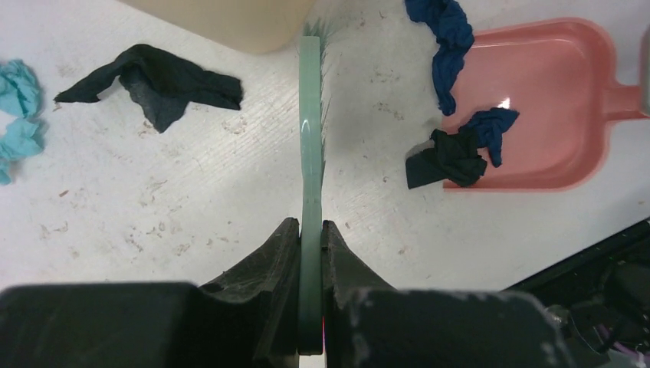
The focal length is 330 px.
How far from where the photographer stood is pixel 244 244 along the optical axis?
364 millimetres

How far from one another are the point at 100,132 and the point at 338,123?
0.25m

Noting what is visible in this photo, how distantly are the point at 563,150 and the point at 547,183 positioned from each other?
0.03 meters

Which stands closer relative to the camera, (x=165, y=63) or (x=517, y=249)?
(x=165, y=63)

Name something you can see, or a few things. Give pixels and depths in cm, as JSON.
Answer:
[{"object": "beige bin", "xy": [230, 19], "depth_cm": 28.1}, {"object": "black scrap", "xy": [153, 77], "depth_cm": 30.7}, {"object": "green brush", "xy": [310, 138], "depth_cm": 12.4}, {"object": "dark blue strip", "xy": [444, 34], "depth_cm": 29.1}]

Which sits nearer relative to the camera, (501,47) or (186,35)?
(501,47)

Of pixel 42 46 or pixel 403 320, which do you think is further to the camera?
pixel 42 46

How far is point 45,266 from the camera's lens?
1.250ft

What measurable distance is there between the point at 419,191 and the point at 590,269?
202mm

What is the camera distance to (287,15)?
0.30 m

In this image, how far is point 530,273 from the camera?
0.36m

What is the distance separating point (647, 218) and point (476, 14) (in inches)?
10.88

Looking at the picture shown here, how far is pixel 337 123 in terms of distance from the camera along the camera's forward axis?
33.0 centimetres

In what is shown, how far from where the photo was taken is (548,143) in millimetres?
303

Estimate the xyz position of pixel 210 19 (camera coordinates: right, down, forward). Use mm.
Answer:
(-88, -131, 256)

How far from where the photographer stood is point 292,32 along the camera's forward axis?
30.8 cm

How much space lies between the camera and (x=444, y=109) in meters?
0.31

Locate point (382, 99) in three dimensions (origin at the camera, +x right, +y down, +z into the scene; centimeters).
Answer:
(5.8, -8.7, 32.3)
